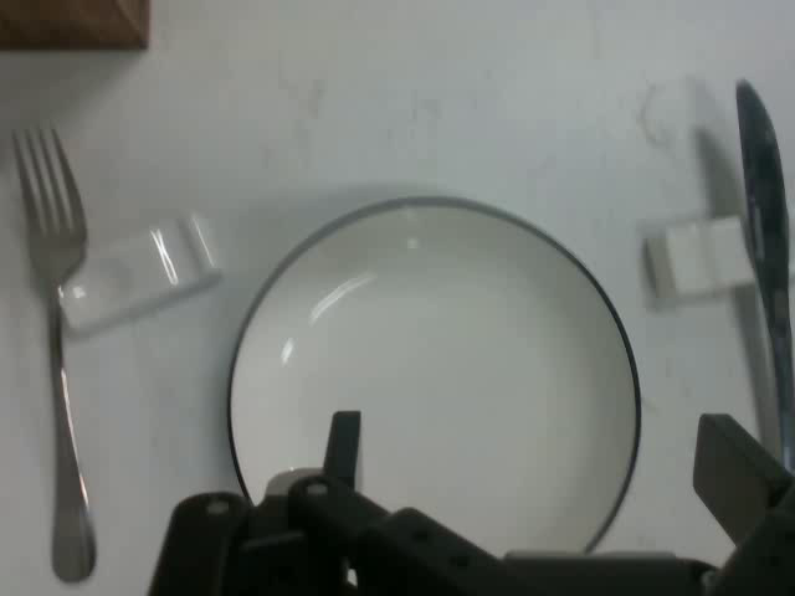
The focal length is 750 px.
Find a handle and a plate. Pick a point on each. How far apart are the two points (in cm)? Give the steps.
Handle: at (72, 530), depth: about 36.7 cm
Plate: at (437, 317), depth: about 38.7 cm
Difference in the image plane: about 20.5 cm
Depth difference = 38.7 - 36.7 = 2.0 cm
Total distance = sqrt(difference in the image plane^2 + depth difference^2) = sqrt(20.5^2 + 2.0^2) = 20.6 cm
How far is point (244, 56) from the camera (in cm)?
39.5
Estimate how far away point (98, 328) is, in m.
0.376
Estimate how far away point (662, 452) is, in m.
0.392
